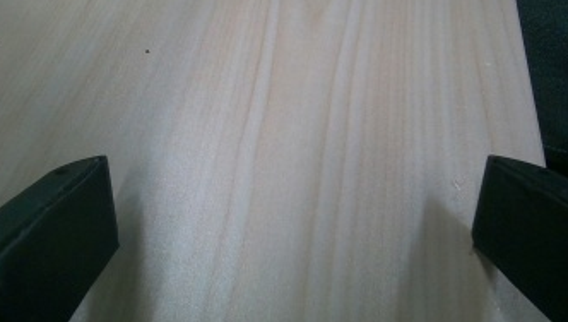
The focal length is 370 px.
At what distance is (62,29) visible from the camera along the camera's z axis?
0.399 feet

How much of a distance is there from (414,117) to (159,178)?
0.08 meters

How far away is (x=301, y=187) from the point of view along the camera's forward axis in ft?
0.34

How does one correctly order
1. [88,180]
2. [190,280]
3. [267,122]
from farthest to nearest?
[267,122], [190,280], [88,180]

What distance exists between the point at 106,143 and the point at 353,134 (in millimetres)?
73

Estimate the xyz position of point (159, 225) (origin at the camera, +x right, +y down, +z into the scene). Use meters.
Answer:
(-0.033, 0.017, 0.098)

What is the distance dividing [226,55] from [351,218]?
0.07 m

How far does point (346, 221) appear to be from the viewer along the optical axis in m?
0.10

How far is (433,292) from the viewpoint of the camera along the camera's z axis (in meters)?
0.10

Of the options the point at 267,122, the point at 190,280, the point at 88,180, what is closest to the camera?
the point at 88,180

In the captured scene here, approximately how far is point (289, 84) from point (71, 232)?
78 millimetres

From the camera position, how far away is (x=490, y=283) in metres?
0.10

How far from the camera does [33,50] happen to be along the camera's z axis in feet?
0.38

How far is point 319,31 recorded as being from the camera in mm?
129

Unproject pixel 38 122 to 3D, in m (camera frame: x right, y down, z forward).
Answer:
(-0.075, -0.012, 0.107)

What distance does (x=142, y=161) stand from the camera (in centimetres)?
10.4

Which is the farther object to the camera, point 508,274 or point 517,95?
point 517,95

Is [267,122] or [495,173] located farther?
[267,122]

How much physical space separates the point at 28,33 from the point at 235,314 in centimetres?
11.5

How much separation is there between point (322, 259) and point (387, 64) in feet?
0.23

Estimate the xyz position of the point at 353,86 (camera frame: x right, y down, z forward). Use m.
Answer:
(0.022, -0.024, 0.121)

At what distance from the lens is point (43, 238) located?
5.6 centimetres

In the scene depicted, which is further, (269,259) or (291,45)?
(291,45)
